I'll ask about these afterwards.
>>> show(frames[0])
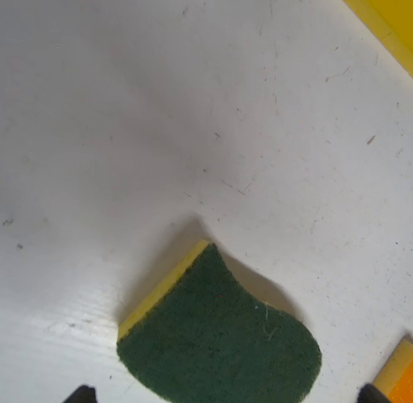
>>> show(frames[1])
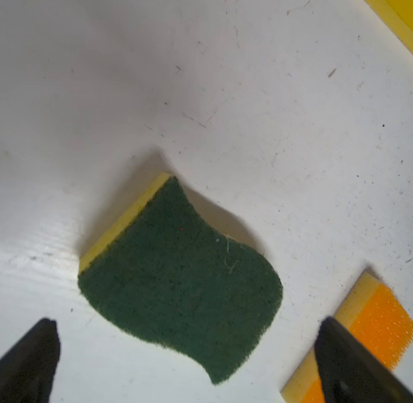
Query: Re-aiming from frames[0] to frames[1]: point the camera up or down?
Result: down
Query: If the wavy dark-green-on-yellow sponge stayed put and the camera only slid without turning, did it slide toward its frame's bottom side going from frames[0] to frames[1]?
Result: yes
